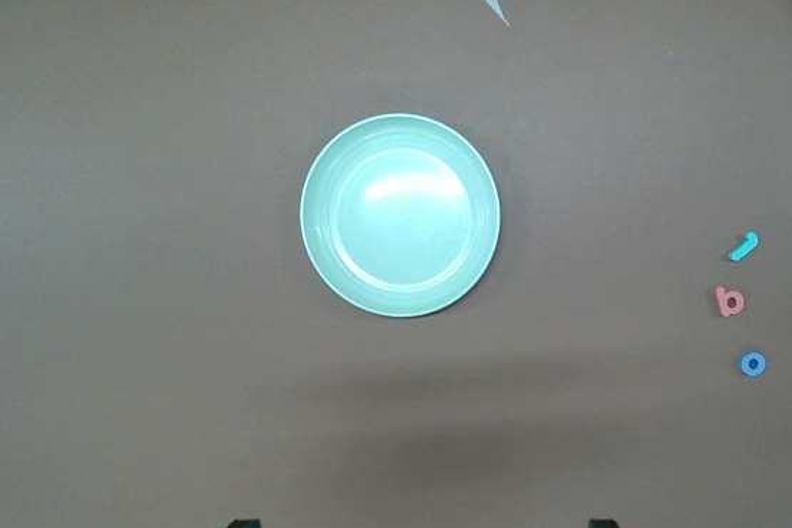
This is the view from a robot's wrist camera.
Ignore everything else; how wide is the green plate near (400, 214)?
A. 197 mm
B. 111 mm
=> A
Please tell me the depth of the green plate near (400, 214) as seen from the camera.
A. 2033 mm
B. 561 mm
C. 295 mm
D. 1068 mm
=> B
